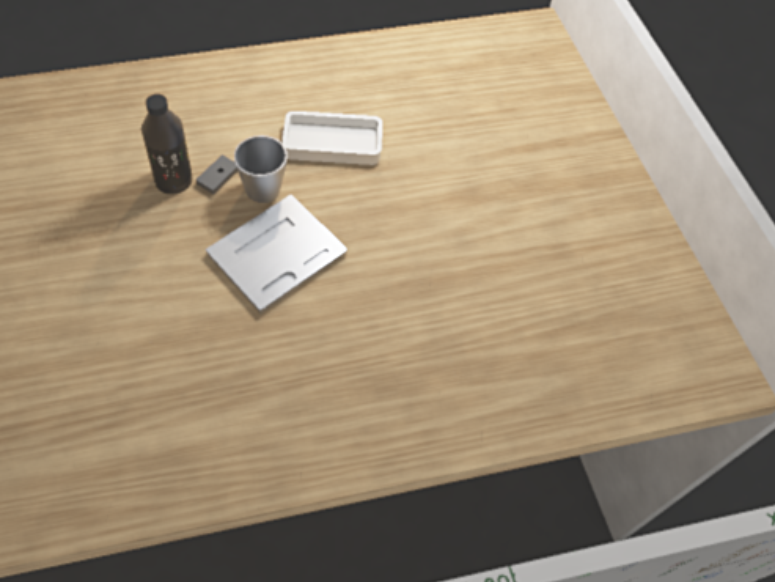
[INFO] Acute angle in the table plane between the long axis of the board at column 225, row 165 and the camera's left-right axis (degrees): 57°
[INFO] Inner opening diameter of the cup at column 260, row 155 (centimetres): 7 centimetres
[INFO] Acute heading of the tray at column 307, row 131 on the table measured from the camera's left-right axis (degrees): 2°
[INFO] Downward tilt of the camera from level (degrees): 59°
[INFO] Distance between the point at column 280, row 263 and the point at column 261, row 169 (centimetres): 17 centimetres
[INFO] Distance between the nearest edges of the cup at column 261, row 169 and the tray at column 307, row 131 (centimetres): 4 centimetres
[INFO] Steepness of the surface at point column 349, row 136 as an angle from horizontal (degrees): 0°
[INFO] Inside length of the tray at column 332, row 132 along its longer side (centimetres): 14 centimetres
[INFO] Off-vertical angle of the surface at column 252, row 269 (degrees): 90°
